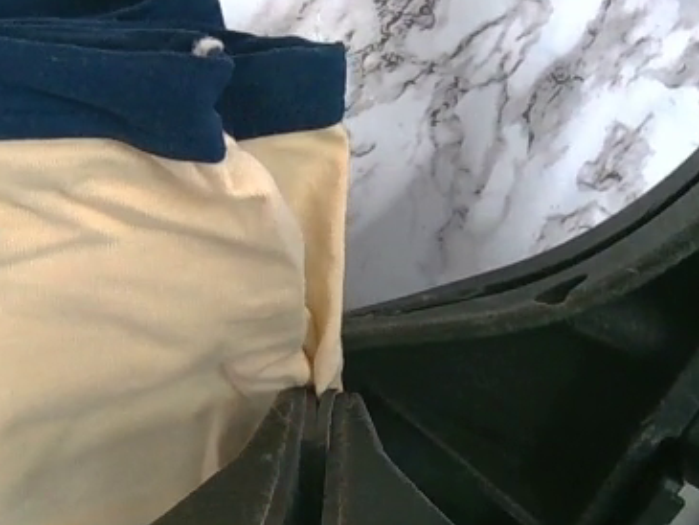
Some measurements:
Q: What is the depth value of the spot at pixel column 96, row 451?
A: about 13.5 centimetres
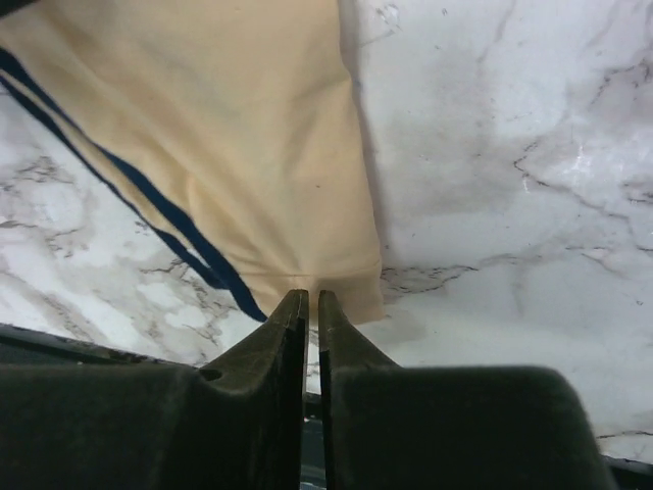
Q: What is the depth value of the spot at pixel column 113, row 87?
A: about 15.1 centimetres
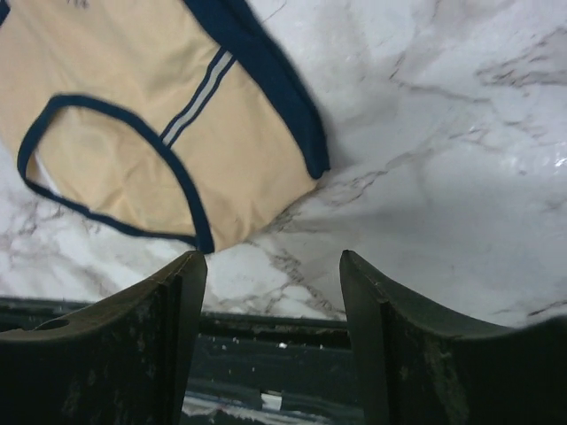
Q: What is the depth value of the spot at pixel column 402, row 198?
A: about 15.8 centimetres
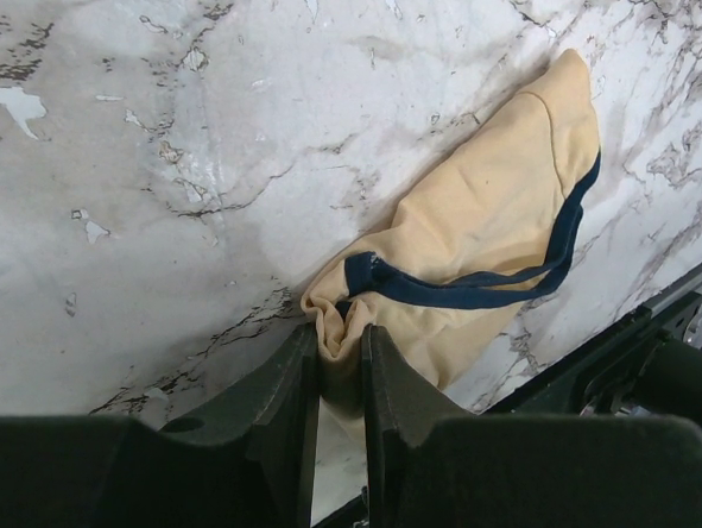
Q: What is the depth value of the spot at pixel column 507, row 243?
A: about 19.0 centimetres
